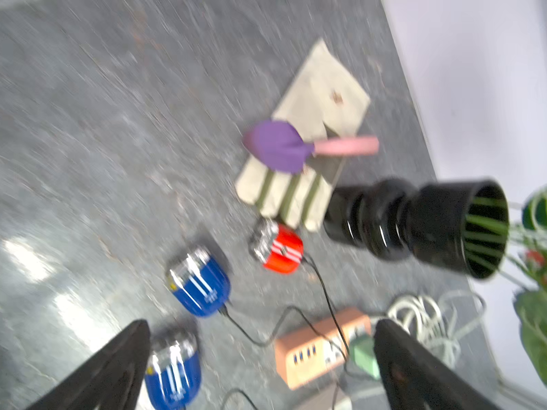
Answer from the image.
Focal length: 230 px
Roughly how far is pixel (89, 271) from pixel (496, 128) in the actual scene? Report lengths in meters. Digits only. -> 0.659
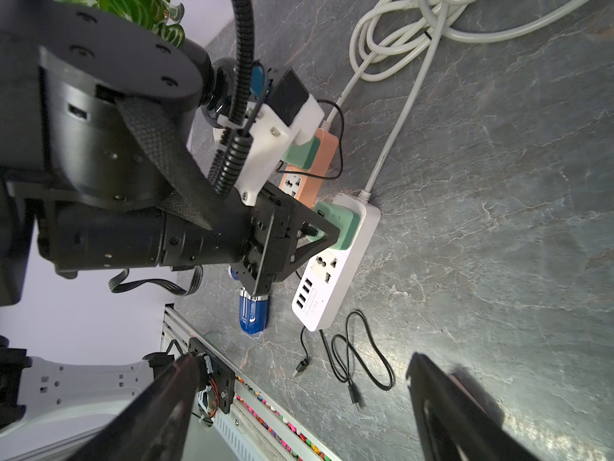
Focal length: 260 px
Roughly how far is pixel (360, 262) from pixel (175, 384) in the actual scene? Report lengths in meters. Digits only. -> 0.252
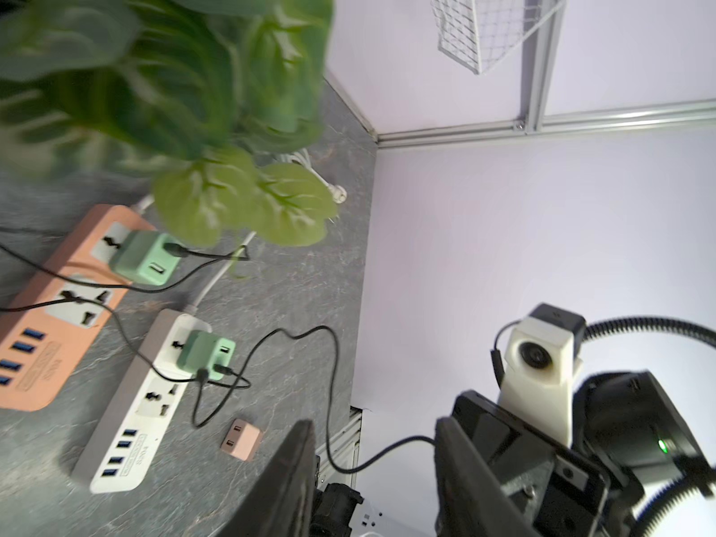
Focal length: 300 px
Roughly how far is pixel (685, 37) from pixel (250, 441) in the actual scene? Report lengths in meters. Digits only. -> 0.880
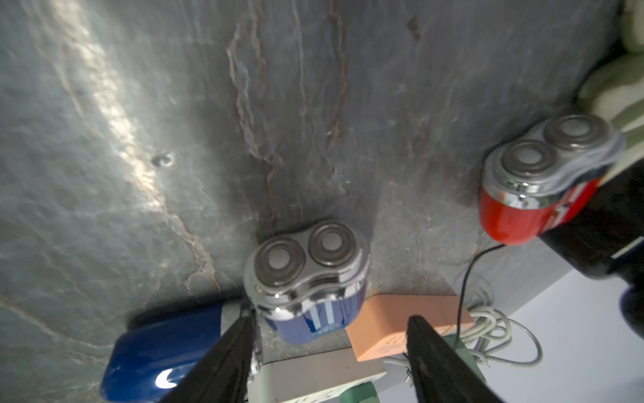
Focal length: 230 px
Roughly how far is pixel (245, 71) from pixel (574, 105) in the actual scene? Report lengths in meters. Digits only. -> 0.165
